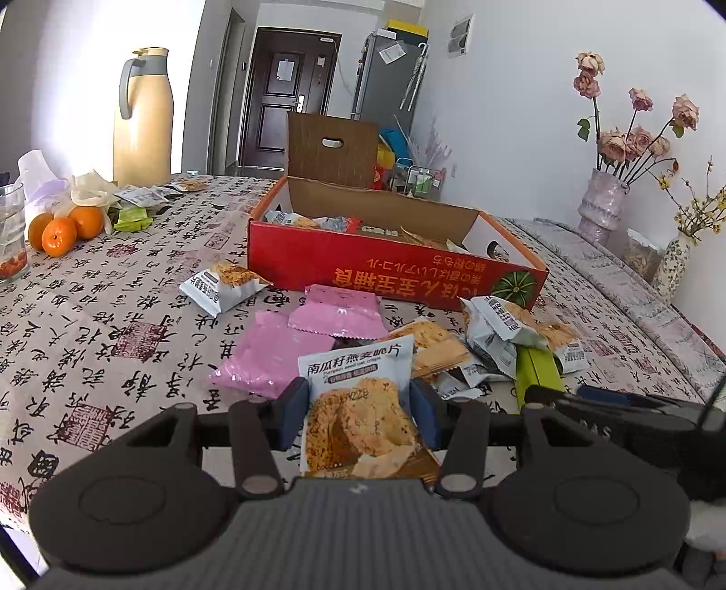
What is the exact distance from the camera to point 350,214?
0.52 m

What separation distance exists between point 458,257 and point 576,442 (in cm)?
26.9

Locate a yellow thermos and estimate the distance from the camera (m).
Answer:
(143, 118), 0.496 m

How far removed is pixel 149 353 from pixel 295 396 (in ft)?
0.57

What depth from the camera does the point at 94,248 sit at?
341mm

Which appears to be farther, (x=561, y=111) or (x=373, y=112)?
(x=373, y=112)

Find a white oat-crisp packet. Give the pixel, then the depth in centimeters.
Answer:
[360,408], 12.8 centimeters

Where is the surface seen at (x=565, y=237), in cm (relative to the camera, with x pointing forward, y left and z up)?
(80.2, -56.6, 18.0)

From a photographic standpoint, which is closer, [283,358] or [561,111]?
[283,358]

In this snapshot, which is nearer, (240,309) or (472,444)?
(472,444)

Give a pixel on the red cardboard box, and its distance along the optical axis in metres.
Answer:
[389, 277], 0.335 metres

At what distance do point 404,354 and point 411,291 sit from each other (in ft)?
0.66

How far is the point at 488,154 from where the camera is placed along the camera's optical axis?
1.61 meters

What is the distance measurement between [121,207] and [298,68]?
15.092 feet

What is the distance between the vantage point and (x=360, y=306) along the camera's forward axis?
11.05 inches

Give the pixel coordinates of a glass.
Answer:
(11, 236)

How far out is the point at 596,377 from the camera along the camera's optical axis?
30.0cm

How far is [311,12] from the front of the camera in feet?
10.80

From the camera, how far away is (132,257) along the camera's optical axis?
338 millimetres

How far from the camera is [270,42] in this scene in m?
3.51

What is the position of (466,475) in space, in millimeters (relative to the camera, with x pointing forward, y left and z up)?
(61, -22, -36)
